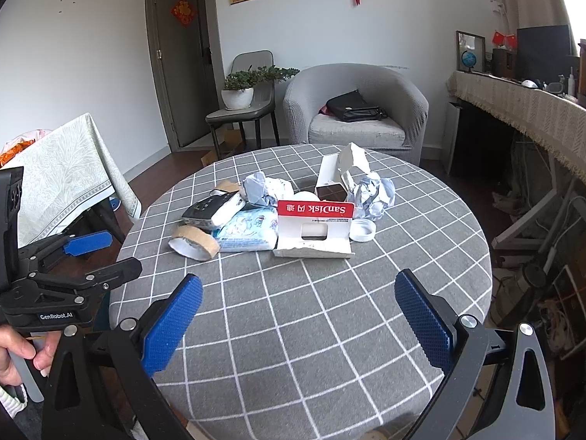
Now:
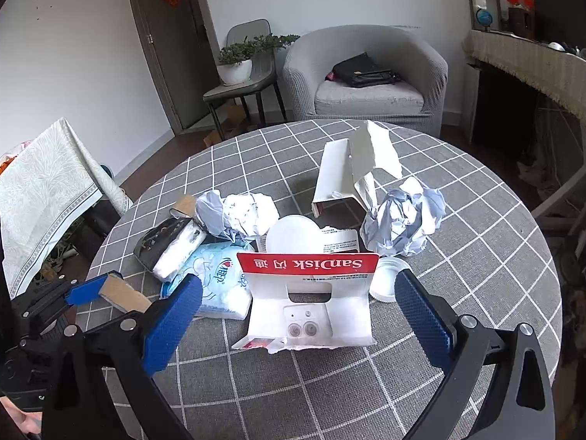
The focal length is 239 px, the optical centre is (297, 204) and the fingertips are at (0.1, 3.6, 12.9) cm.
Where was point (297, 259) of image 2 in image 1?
[310, 204]
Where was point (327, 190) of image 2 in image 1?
[324, 180]
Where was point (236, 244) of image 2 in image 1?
[267, 208]
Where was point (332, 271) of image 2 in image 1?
[329, 214]
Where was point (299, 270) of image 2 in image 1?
[311, 213]
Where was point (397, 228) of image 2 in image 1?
[364, 196]
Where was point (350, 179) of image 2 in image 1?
[339, 174]
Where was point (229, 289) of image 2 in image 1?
[265, 229]
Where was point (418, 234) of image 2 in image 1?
[376, 199]
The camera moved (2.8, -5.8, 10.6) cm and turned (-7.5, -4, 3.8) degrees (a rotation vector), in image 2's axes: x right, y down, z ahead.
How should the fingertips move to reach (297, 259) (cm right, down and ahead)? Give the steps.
Match in image 1: (310, 204)
Lens distortion: small
With the camera's turn undone = (310, 204) rotated by (7.5, 4, -3.8) degrees = (326, 171)
Disparity in y = 171 - 259 = -88 px
Pixels from centre = 171 - 204 = -33 px
Depth = (focal length * move down - pixels from centre * move ahead) / disparity = (239 * (-5.8) - (-33) * 10.6) / (-88) = (-1386.2 - (-349.8)) / (-88) = -1036.4 / (-88) = 11.8 cm
Right of the camera = (x - centre x) * depth / focal length = (297 - 297) * 11.8 / 239 = 0.0 cm
Down from the camera = (y - centre y) * depth / focal length = (259 - 204) * 11.8 / 239 = 2.7 cm
Offset = (right, down, depth) - fingertips = (0.0, 2.7, 11.8) - (0.1, 3.6, 12.9) = (-0.1, -0.9, -1.1) cm
If I closed now, would that point be between the fingertips? maybe
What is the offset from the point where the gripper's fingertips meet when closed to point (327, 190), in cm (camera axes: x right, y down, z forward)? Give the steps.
Match in image 1: (324, 180)
Lens distortion: small
With the camera's turn undone = (324, 180) rotated by (7.5, 4, -3.8) degrees = (339, 145)
Disparity in y = 145 - 190 = -45 px
Pixels from centre = 145 - 204 = -59 px
Depth = (focal length * move down - pixels from centre * move ahead) / disparity = (239 * (-5.8) - (-59) * 10.6) / (-45) = (-1386.2 - (-625.4)) / (-45) = -760.8 / (-45) = 16.9 cm
Right of the camera = (x - centre x) * depth / focal length = (327 - 297) * 16.9 / 239 = 2.1 cm
Down from the camera = (y - centre y) * depth / focal length = (190 - 204) * 16.9 / 239 = -1.0 cm
Offset = (right, down, depth) - fingertips = (2.1, -1.0, 16.9) - (0.1, 3.6, 12.9) = (2.0, -4.6, 4.0) cm
If I closed now, would that point be between the fingertips? no
